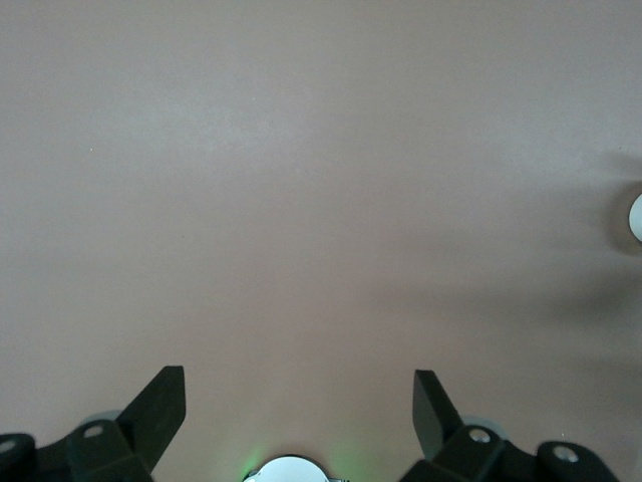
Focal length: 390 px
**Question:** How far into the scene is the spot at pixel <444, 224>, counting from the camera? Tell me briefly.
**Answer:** Roughly 642 mm.

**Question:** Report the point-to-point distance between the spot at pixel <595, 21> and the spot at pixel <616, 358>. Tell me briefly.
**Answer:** About 547 mm apart.

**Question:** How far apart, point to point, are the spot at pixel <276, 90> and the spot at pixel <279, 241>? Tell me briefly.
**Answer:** roughly 243 mm

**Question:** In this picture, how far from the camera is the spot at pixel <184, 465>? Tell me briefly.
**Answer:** Approximately 742 mm.

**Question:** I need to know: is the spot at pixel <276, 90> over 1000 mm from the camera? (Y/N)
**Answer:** N

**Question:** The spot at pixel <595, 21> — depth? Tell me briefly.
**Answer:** 580 mm, roughly.

